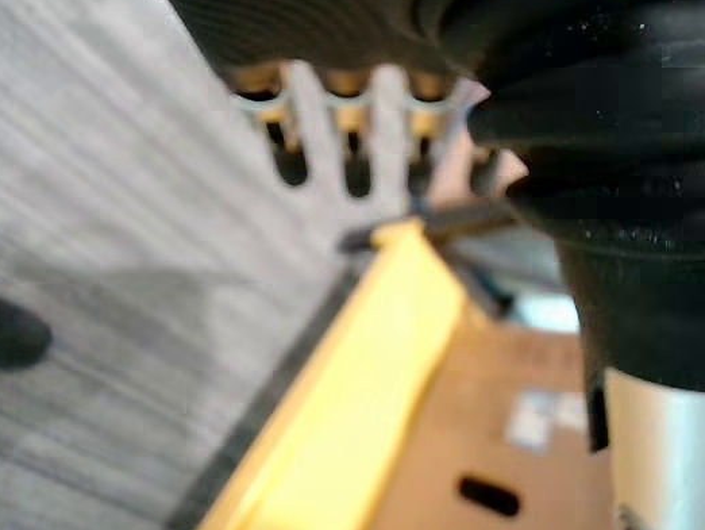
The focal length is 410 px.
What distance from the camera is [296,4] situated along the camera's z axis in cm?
7.1

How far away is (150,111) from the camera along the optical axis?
58.9cm

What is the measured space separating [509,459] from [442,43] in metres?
0.430

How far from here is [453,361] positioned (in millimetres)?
534

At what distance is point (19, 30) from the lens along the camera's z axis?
0.505 meters

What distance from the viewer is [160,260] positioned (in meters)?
0.579

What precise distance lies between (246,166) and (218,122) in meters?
0.076

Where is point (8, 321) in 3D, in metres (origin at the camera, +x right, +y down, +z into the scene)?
(-0.385, 0.063, 0.476)

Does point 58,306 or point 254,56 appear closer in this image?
point 254,56

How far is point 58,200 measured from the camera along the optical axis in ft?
1.694

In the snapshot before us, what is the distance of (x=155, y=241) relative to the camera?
57.9 centimetres

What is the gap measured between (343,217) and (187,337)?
353 mm

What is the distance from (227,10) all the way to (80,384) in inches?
22.29

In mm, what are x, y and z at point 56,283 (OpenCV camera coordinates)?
(-354, 22, 507)

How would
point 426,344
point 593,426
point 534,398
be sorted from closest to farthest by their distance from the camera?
1. point 593,426
2. point 534,398
3. point 426,344

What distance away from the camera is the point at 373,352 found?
19.93 inches

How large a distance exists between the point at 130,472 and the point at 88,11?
1.959ft

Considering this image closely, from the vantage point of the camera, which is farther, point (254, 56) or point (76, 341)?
point (76, 341)

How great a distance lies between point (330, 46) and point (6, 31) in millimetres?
618

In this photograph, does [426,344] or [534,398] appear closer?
[534,398]

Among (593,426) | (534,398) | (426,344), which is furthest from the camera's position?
(426,344)

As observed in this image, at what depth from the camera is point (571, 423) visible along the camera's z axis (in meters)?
0.379

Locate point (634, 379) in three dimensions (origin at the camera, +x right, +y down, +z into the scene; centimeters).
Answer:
(4.4, 1.8, 6.1)
